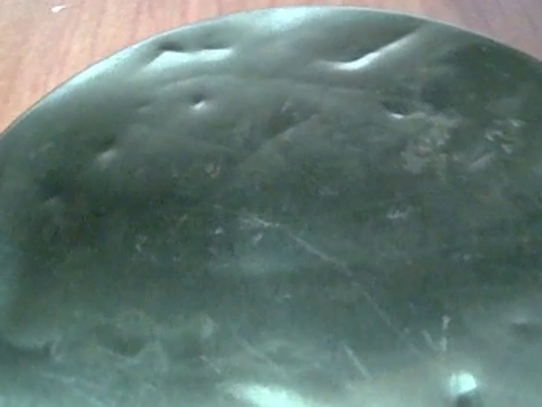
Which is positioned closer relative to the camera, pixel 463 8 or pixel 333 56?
pixel 333 56

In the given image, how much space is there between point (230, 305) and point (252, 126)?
0.023 metres

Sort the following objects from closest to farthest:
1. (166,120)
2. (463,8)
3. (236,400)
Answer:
(236,400) < (166,120) < (463,8)

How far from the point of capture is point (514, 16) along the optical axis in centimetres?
19.1

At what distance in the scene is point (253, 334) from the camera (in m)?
0.055

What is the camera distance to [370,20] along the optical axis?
81 millimetres

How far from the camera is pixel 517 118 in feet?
0.226

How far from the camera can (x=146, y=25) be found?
0.641ft

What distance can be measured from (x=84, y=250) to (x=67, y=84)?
26mm

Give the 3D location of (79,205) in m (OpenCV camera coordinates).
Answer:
(-0.020, 0.000, 0.066)

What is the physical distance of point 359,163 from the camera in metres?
0.067

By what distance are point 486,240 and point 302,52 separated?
35 millimetres

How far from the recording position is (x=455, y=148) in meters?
0.067

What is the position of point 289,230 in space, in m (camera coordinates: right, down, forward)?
(0.002, 0.003, 0.062)

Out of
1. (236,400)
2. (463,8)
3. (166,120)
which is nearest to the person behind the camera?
(236,400)

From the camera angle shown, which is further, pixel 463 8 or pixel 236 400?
pixel 463 8

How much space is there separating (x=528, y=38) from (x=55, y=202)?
165mm

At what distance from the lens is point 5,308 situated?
59 millimetres

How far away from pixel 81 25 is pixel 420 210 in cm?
16.5

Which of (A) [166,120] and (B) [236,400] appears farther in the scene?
(A) [166,120]

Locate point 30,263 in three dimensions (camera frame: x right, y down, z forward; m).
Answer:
(-0.024, 0.006, 0.062)

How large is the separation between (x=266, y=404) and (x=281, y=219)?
1.9 cm

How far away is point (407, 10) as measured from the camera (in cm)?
19.6
